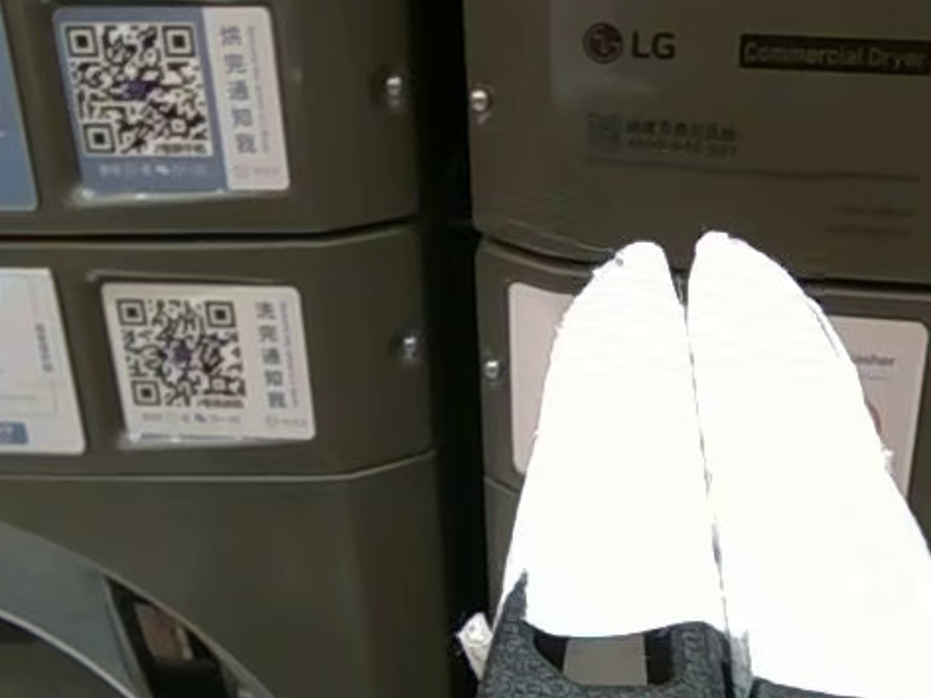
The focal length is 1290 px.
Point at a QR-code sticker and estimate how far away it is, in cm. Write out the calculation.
Pixel: (208, 344)
Opposite edges: (115, 362), (306, 362)
Apparent size = 306 - 115 = 191 px
True size ~ 9.7 cm
Depth = focal length * true size / apparent size = 1290 * 9.7 / 191 = 65.5 cm
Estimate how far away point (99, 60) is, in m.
0.58
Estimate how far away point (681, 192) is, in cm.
55.7
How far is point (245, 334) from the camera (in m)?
0.64
